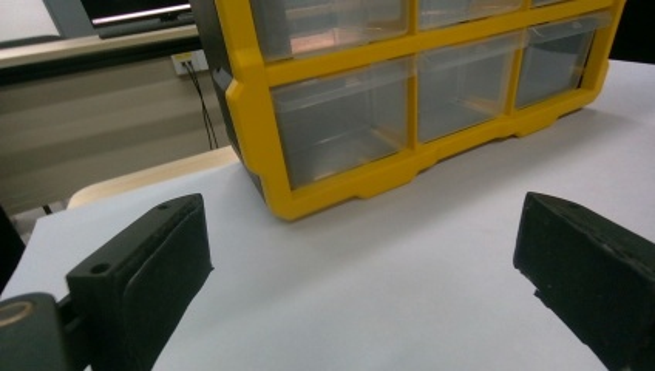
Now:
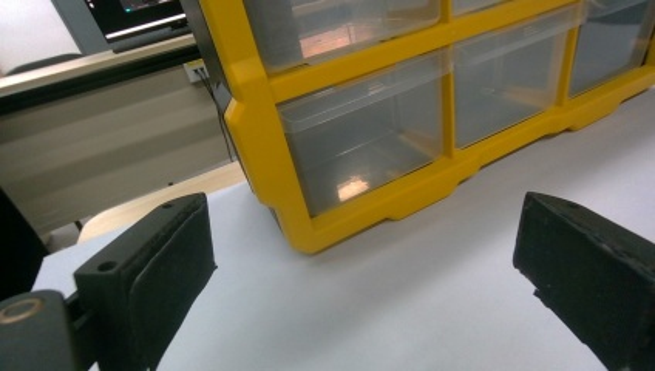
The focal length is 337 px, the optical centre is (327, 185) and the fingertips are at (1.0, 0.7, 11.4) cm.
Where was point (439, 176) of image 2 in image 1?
[402, 164]
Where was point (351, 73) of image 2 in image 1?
[333, 68]
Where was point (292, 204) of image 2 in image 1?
[276, 175]
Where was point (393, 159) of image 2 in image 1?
[364, 149]
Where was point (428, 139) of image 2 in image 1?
[395, 134]
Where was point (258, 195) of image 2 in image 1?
[247, 163]
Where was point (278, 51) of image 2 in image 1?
[274, 44]
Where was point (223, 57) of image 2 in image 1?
[229, 43]
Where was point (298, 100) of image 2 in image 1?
[288, 86]
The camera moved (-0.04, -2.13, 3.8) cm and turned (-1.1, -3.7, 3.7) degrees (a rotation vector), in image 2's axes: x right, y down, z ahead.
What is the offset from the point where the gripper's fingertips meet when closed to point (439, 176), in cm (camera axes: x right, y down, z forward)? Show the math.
In image 1: (402, 164)
Lens distortion: small
Without the rotation = (402, 164) rotated by (1.1, 3.7, -3.7) degrees = (424, 151)
Parallax in y = 151 - 176 = -25 px
Pixels from centre = 151 - 185 = -34 px
Depth = (focal length · move down - pixels from centre · move ahead) / parallax = (337 · (-2.13) - (-34) · 3.8) / (-25) = (-717.81 - (-129.2)) / (-25) = -588.61 / (-25) = 23.5 cm
Right of the camera = (x - centre x) · depth / focal length = (439 - 327) · 23.5 / 337 = 7.8 cm
Down from the camera = (y - centre y) · depth / focal length = (176 - 185) · 23.5 / 337 = -0.6 cm
Offset = (right, down, depth) - fingertips = (7.8, -0.6, 23.5) - (1.0, 0.7, 11.4) = (6.8, -1.3, 12.1) cm
Between the fingers? no
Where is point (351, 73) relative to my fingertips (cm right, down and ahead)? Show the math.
In image 1: (333, 68)
Lens distortion: small
Without the rotation = (333, 68) rotated by (1.1, 3.7, -3.7) degrees = (347, 60)
Parallax in y = 60 - 73 = -13 px
Pixels from centre = 60 - 185 = -125 px
Depth = (focal length · move down - pixels from centre · move ahead) / parallax = (337 · (-2.13) - (-125) · 3.8) / (-13) = (-717.81 - (-475)) / (-13) = -242.81 / (-13) = 18.7 cm
Right of the camera = (x - centre x) · depth / focal length = (351 - 327) · 18.7 / 337 = 1.3 cm
Down from the camera = (y - centre y) · depth / focal length = (73 - 185) · 18.7 / 337 = -6.2 cm
Offset = (right, down, depth) - fingertips = (1.3, -6.2, 18.7) - (1.0, 0.7, 11.4) = (0.3, -6.9, 7.3) cm
Between the fingers? no
